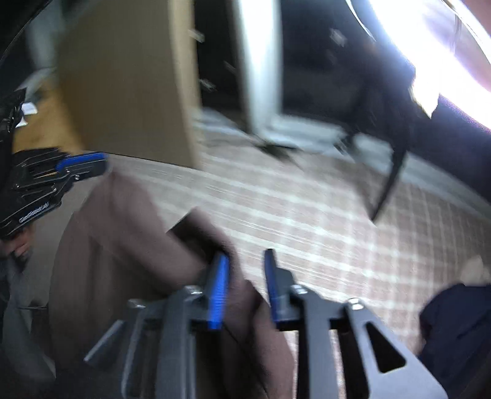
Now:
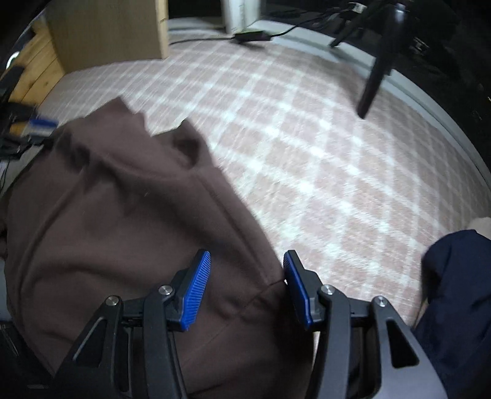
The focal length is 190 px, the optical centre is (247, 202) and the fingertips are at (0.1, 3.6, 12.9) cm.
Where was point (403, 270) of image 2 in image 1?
[405, 327]
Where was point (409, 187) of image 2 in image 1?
[409, 266]
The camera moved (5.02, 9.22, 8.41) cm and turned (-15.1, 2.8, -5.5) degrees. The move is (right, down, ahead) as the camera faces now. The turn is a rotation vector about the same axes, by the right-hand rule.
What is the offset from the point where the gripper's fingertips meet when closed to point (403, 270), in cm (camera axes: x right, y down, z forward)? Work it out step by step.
Same point in image 1: (405, 327)
Lens distortion: too large to triangulate
Depth ≈ 15.0 cm
Right of the camera ≈ 17.8 cm
Down from the camera ≈ 7.8 cm
From the fingertips = (right, down, depth) - fingertips = (17.8, 7.8, 15.0) - (0.1, 3.6, 12.9) = (17.7, 4.2, 2.1) cm
Is that point where the fingertips would close? no
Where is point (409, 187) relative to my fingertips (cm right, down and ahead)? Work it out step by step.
Same point in image 1: (409, 266)
Lens distortion: too large to triangulate
Depth ≈ 17.7 cm
Right of the camera ≈ 20.8 cm
Down from the camera ≈ -2.0 cm
From the fingertips = (right, down, depth) - fingertips = (20.8, -2.0, 17.7) - (0.1, 3.6, 12.9) = (20.7, -5.6, 4.8) cm
Is that point where the fingertips would close? no
